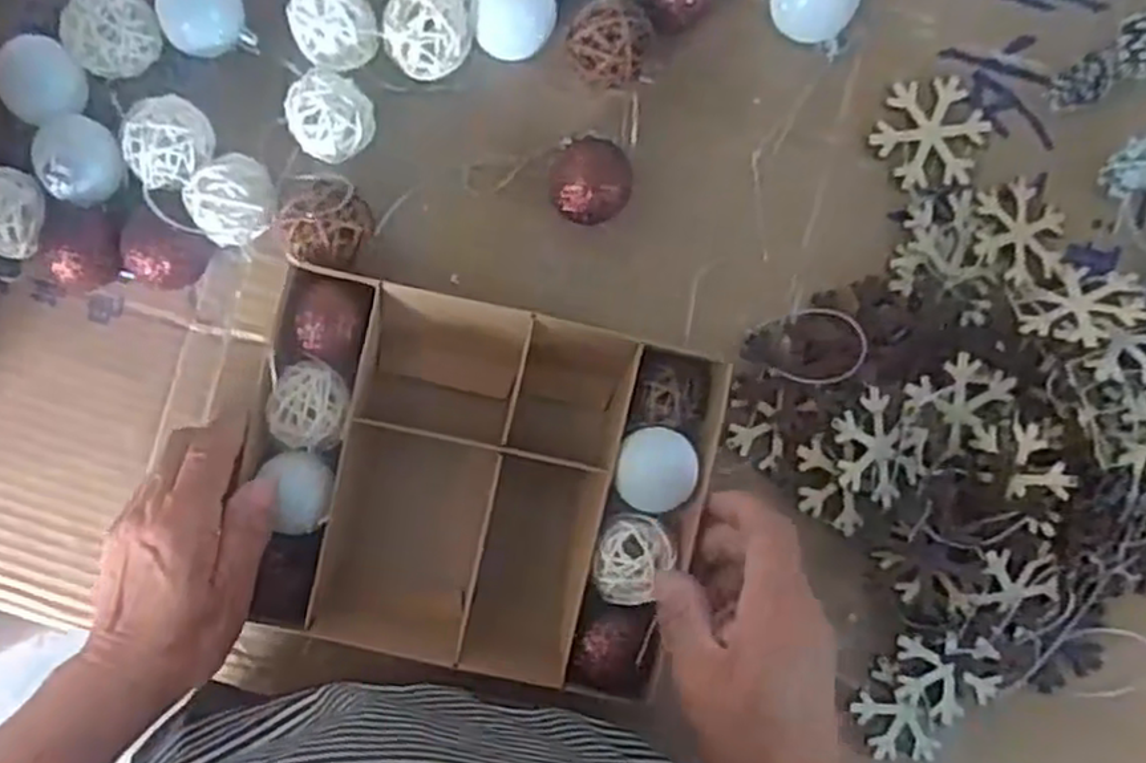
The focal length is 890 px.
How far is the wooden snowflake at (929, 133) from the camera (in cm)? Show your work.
Edges: (868, 133), (991, 133)
Physical size: about 5.9 cm
Size in the image = 991 - 868 = 123 px
Depth = focal length * physical size / size in the image = 890 * 5.9 / 123 = 42.7 cm
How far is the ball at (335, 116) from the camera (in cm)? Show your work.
Edges: (330, 72), (330, 164)
Physical size: about 4.2 cm
Size in the image = 164 - 72 = 92 px
Depth = focal length * physical size / size in the image = 890 * 4.2 / 92 = 40.6 cm
